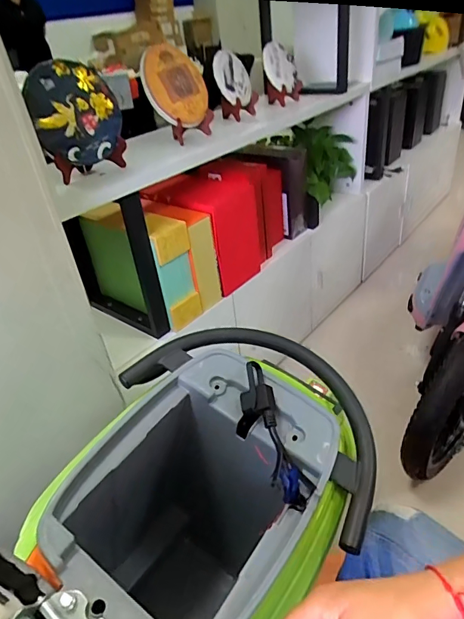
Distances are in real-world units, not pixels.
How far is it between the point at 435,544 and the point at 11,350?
27.12 inches

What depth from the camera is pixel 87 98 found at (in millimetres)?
836

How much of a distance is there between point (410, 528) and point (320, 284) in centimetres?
97.4

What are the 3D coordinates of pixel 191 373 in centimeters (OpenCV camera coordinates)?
(-5.0, 7.9, 52.8)

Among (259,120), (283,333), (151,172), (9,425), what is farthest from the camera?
(283,333)

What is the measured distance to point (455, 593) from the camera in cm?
28.1

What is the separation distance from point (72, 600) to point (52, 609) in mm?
18

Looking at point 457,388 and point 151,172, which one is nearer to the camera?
point 457,388

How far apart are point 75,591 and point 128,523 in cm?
28.0

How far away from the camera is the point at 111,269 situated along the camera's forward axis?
1.130m

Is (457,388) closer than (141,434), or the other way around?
(141,434)

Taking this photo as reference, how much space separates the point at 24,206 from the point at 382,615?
2.152 ft

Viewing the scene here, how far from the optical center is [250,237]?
122.5 cm

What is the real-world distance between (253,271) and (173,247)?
439 mm

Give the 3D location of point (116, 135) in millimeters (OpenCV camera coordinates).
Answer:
(-230, -346, 858)

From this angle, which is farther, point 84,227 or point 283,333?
point 283,333

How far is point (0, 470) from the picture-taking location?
0.758 m

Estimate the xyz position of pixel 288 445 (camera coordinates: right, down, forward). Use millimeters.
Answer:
(62, 151, 476)

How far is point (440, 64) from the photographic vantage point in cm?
164.1

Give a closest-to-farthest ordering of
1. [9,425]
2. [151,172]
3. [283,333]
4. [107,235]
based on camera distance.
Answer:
[9,425] < [151,172] < [107,235] < [283,333]

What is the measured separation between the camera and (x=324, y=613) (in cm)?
29.4

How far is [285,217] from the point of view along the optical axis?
4.473ft

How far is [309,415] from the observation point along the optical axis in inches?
19.64
